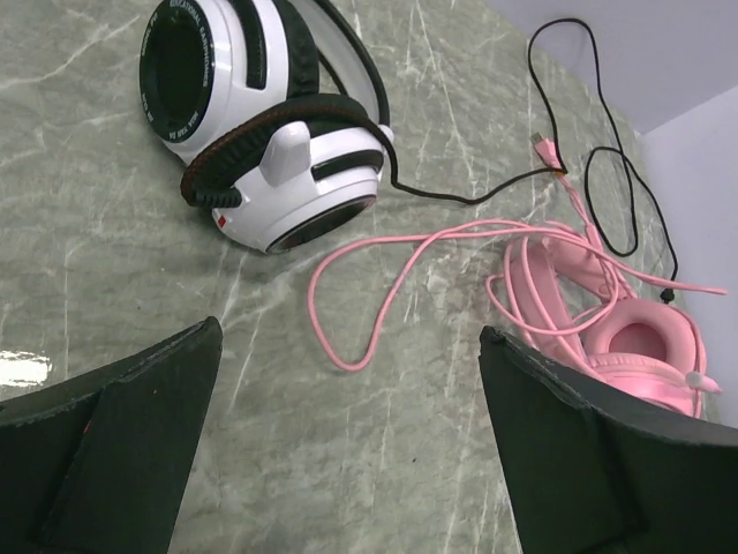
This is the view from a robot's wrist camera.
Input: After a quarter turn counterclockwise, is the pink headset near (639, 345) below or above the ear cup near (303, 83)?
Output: above
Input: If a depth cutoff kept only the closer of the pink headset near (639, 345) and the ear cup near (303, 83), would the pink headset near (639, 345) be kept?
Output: no
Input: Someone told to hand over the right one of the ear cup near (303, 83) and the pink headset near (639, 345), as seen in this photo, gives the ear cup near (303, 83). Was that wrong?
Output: yes
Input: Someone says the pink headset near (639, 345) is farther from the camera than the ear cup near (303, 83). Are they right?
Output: yes
